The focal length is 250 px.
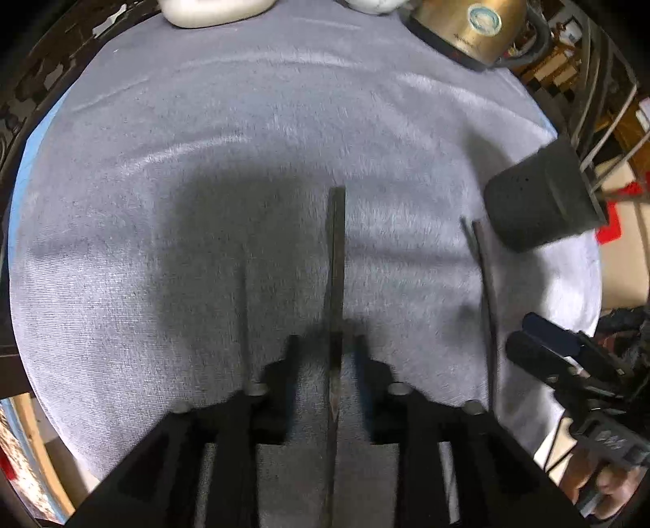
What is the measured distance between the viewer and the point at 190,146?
127mm

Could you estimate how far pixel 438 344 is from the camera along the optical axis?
141mm

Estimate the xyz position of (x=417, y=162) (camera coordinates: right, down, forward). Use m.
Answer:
(0.068, -0.085, 0.159)

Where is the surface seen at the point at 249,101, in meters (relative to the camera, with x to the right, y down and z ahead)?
(-0.054, -0.127, 0.140)

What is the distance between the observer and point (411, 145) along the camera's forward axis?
160 mm

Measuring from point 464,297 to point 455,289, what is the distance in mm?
10

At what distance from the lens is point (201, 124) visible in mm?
130

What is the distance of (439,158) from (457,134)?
0.165 feet

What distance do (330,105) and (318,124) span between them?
25 mm

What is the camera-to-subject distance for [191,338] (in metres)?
0.113

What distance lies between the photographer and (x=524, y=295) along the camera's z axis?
0.166m

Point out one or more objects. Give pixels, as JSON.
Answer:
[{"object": "white dish", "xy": [211, 12]}, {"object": "gold kettle", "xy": [475, 29]}]

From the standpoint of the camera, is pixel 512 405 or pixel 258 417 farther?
pixel 512 405

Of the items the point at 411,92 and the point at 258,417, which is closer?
the point at 258,417

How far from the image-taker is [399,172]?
153mm

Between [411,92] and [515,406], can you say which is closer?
[515,406]

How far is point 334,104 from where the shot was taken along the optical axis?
0.153 meters

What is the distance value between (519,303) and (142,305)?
0.270m
